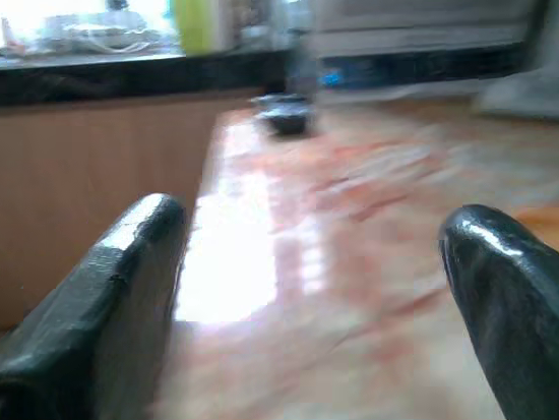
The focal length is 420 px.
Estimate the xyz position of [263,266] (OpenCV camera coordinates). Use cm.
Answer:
(-1.1, 4.0, 28.9)

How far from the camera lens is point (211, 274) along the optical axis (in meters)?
0.284

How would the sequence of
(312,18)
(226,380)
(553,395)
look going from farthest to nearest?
1. (312,18)
2. (226,380)
3. (553,395)

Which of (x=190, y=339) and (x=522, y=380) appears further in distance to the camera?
(x=190, y=339)

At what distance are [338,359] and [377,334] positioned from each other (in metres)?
0.029

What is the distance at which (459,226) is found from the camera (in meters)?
0.092

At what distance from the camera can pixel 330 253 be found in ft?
0.994

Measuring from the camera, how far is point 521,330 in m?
0.067

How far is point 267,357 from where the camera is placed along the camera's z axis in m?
0.215

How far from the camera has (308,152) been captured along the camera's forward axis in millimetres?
527

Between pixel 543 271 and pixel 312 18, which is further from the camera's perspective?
pixel 312 18

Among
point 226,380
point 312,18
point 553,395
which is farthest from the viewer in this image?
point 312,18

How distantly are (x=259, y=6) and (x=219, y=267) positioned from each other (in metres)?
0.902

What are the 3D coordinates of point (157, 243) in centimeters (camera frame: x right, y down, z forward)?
(-2.4, 0.7, 8.3)

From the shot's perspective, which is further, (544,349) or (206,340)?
(206,340)

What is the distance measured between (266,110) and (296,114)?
5.9 cm

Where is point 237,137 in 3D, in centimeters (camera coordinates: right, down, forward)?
(-6.1, -10.5, 60.3)

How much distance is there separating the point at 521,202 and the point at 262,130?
0.386 metres

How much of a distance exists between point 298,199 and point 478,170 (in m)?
0.195

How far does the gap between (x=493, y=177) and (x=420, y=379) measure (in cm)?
28.0

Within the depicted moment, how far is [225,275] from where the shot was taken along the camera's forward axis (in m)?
0.282

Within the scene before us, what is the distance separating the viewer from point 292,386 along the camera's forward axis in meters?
0.197

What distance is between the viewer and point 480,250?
8.2 cm
